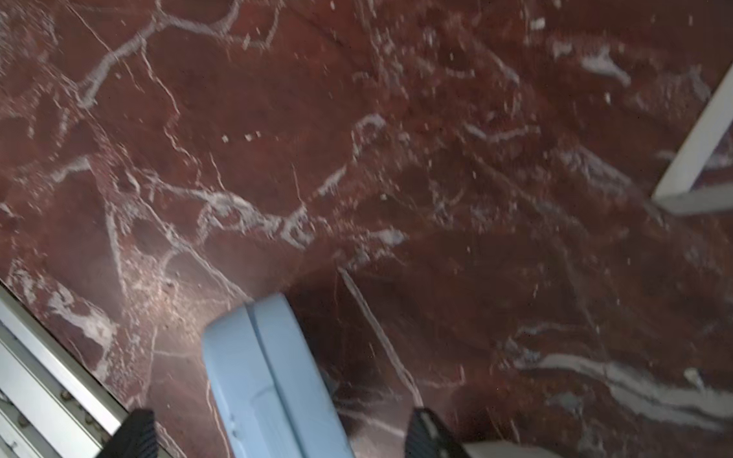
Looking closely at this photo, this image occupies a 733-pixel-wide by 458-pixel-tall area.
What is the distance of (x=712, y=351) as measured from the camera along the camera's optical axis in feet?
0.82

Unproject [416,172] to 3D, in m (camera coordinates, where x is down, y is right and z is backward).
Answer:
(-0.031, 0.026, -0.257)

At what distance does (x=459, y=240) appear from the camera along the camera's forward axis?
25.5cm

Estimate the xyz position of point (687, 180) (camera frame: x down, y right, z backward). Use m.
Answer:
(-0.025, 0.155, -0.253)

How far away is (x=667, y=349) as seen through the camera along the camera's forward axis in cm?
25.0

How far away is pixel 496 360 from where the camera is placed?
0.823ft

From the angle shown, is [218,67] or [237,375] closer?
[237,375]

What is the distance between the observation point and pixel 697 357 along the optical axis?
25.0cm

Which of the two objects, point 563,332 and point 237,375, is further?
point 563,332

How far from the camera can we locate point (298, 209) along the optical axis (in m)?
0.26

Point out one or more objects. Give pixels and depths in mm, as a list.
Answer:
- light blue rounded-square clock (286, 433): 159 mm

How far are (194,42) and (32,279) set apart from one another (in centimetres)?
18.4

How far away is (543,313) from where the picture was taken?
25.2 centimetres

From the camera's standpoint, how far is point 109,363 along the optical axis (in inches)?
9.98

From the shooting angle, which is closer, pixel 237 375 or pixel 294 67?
pixel 237 375

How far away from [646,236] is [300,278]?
0.18 m

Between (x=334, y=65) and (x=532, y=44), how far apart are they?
111 mm

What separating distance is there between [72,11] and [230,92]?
0.14 m
